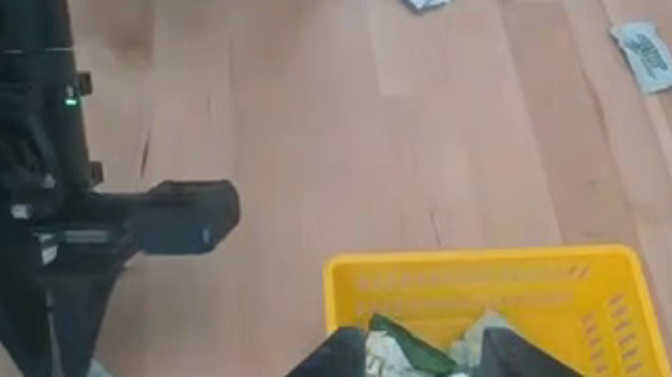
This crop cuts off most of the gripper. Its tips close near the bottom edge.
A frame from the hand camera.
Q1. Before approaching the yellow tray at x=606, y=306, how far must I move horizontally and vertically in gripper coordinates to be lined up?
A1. Right: 4.6in and down: 3.5in.

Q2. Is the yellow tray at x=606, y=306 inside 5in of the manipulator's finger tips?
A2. No.

